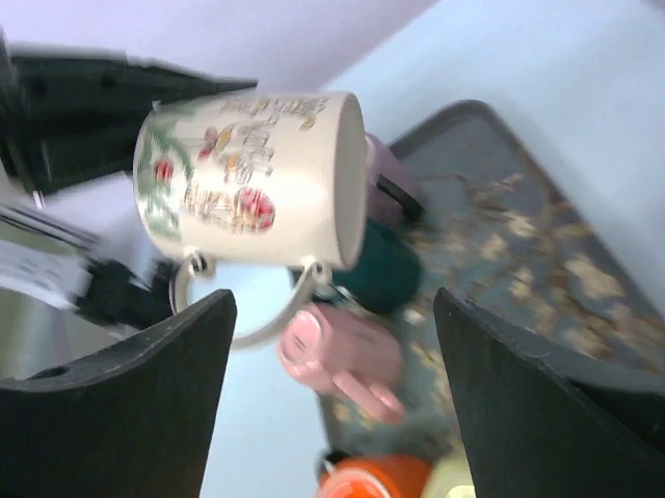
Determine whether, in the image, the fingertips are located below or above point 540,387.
above
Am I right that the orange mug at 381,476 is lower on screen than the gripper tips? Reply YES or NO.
YES
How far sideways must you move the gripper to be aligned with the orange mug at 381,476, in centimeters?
right: 3.4cm
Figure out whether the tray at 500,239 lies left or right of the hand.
right
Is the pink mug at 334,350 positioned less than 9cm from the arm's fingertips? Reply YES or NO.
NO
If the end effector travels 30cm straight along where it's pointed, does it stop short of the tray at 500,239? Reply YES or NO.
NO
